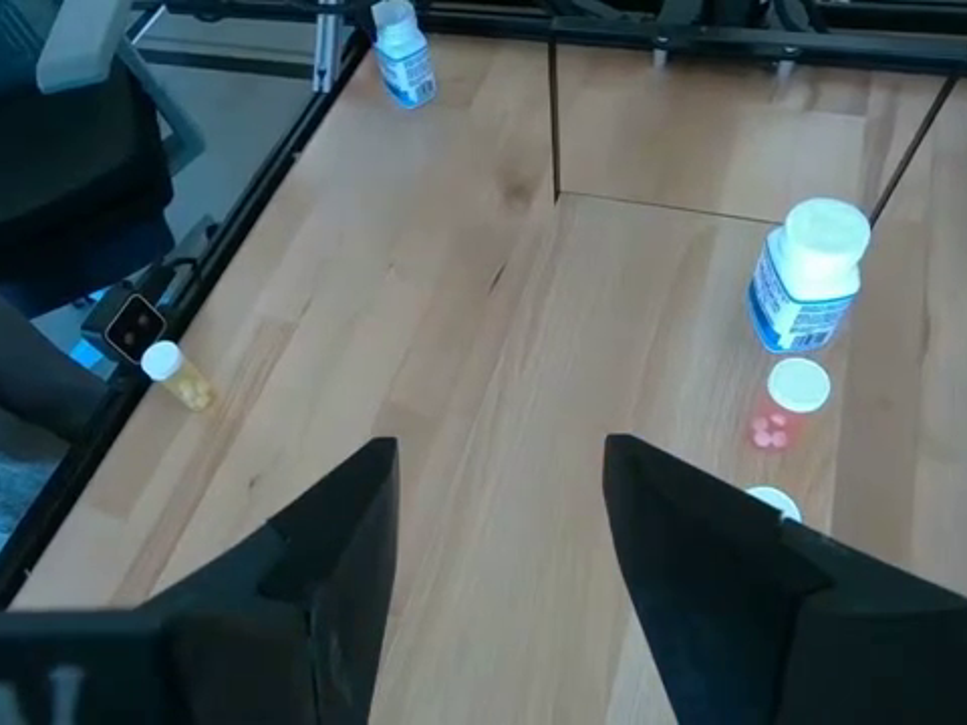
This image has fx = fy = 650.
Input: Would the white blue-labelled bottle near (802, 291) come within reach after the fingertips travel 10 centimetres straight toward it? Answer yes or no.
Output: No
Input: which direction does the small pink bottle near (798, 389) have to move sideways to be centered in the pic?
Output: Left
Input: Is 9.3 centimetres of forward travel enough to carry the fingertips beyond the point where they line up with the small pink bottle near (798, 389)? Answer yes or no.
Output: No
